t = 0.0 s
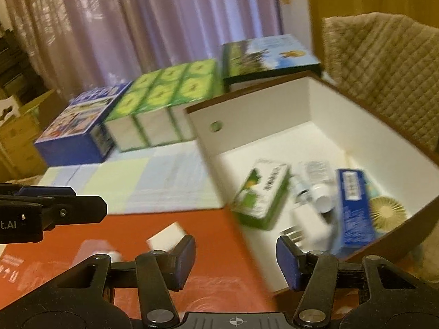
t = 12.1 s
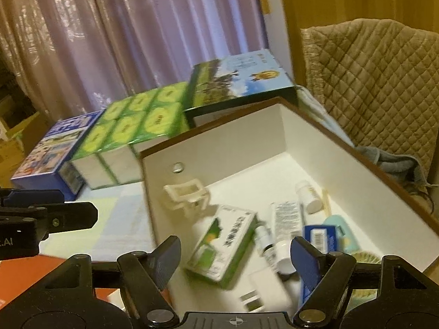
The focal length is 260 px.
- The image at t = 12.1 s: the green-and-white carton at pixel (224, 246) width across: 6.0 cm
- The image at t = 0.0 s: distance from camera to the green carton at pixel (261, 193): 36.8 cm
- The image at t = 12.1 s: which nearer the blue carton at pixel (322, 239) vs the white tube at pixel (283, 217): the blue carton
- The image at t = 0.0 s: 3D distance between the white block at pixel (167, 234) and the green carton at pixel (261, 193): 14.6 cm
